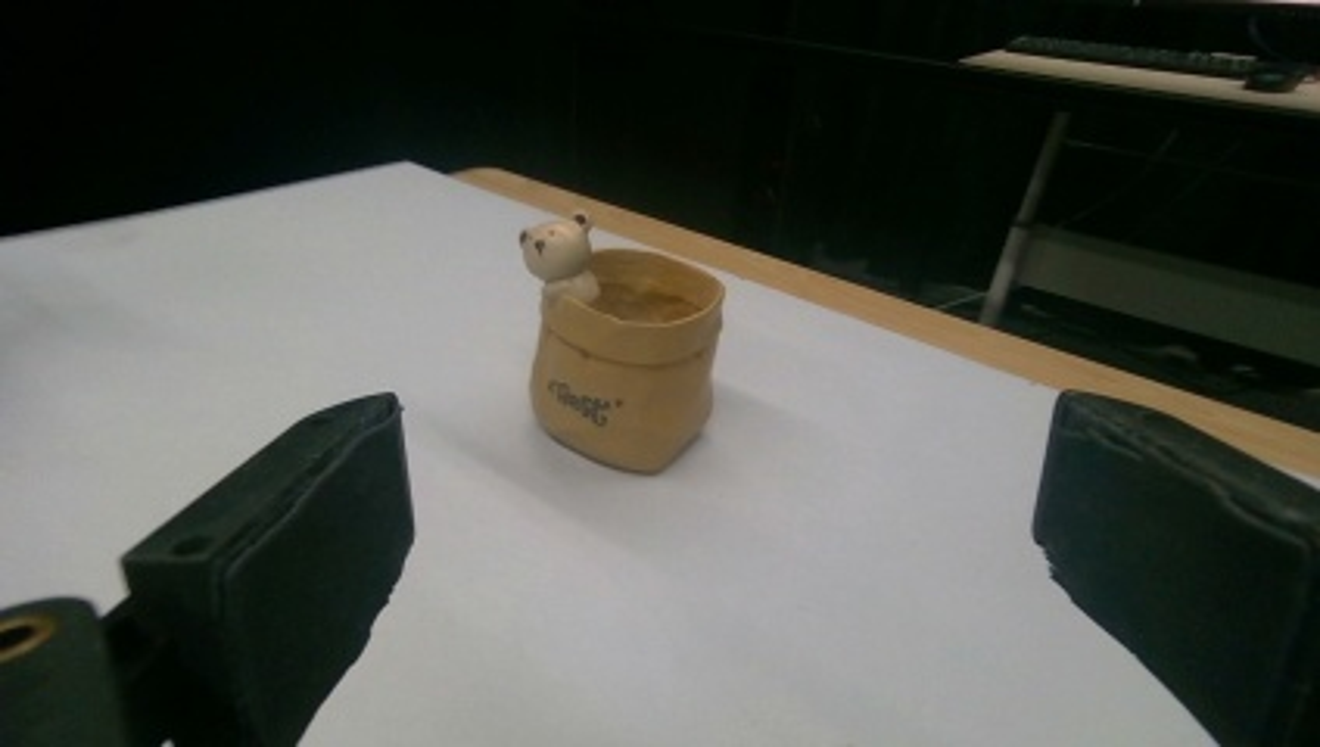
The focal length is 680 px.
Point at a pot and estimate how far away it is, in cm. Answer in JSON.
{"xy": [627, 375], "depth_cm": 27.2}
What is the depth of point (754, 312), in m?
0.448
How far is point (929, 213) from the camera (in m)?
2.057
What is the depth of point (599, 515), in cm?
27.9
